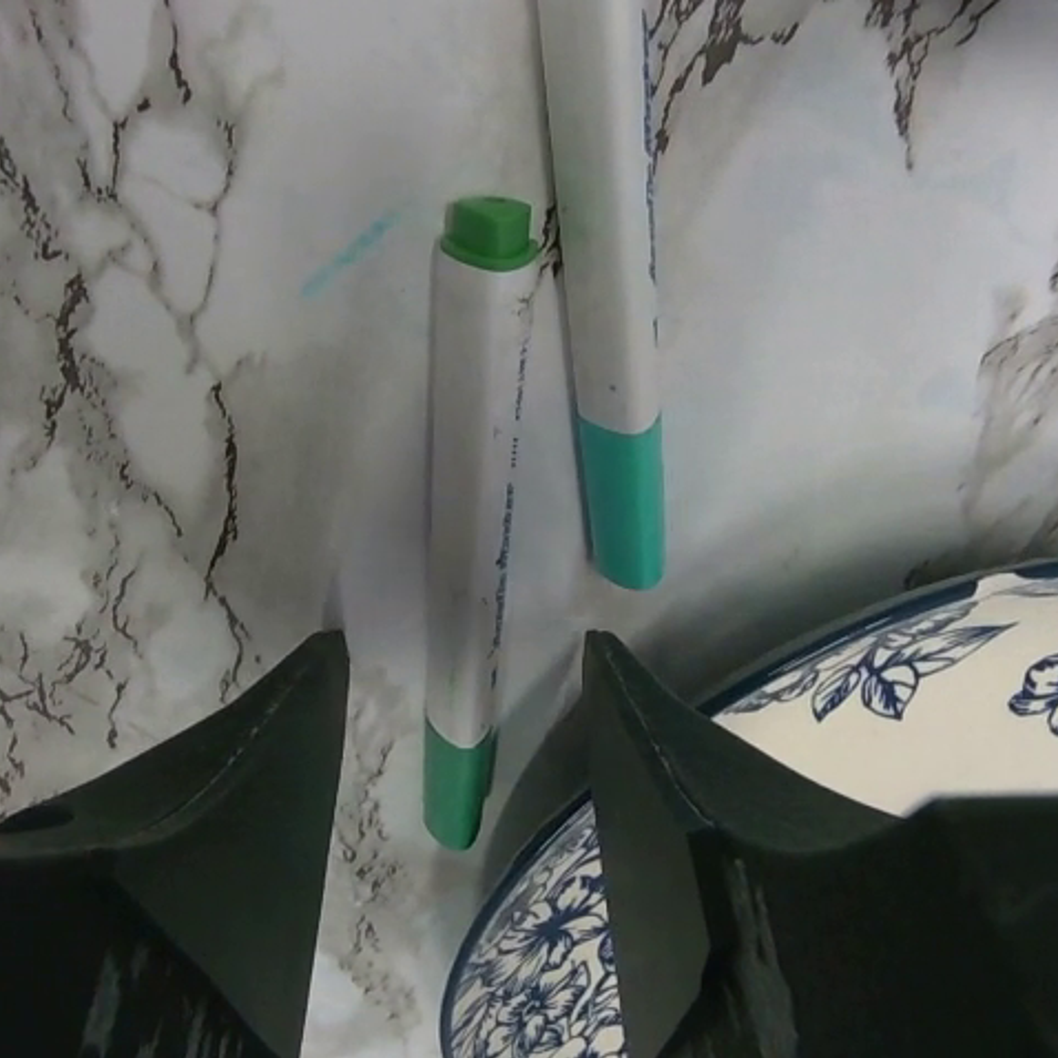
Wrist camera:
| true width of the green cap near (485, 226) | 0.012 metres |
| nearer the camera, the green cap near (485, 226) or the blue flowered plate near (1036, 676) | the green cap |
